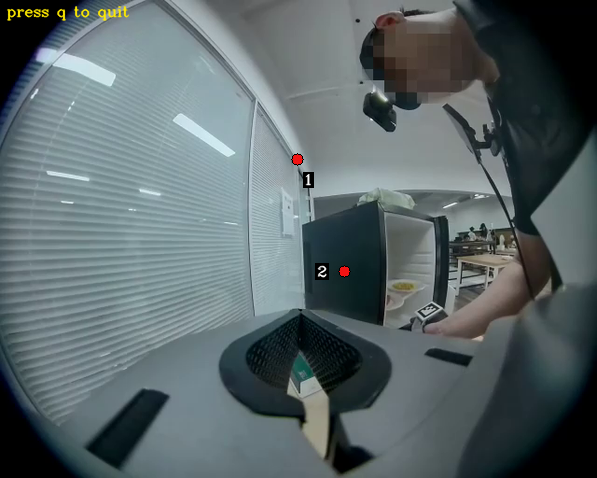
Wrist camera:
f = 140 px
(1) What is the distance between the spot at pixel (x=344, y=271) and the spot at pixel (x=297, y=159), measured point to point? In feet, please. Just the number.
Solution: 6.6
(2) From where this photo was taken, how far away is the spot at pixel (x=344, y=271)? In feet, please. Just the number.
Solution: 1.1
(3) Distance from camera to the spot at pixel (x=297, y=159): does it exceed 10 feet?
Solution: No.
